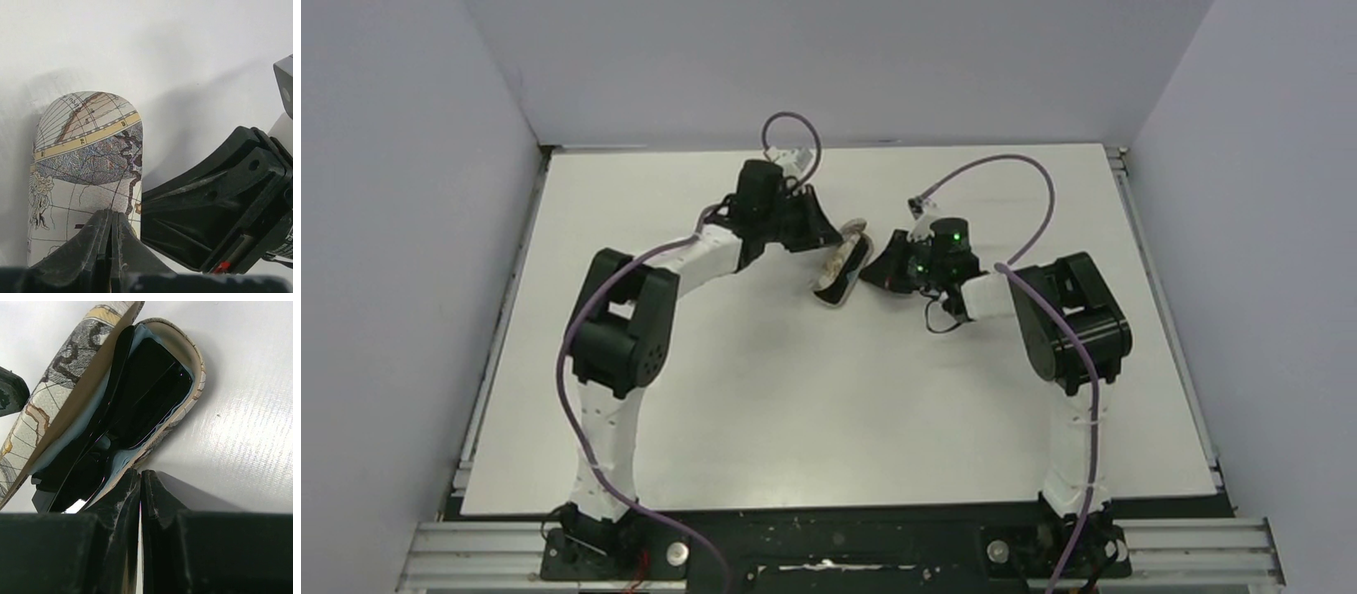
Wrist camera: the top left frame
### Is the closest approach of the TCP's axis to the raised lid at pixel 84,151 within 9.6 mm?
no

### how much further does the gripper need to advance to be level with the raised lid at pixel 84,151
~0.030 m

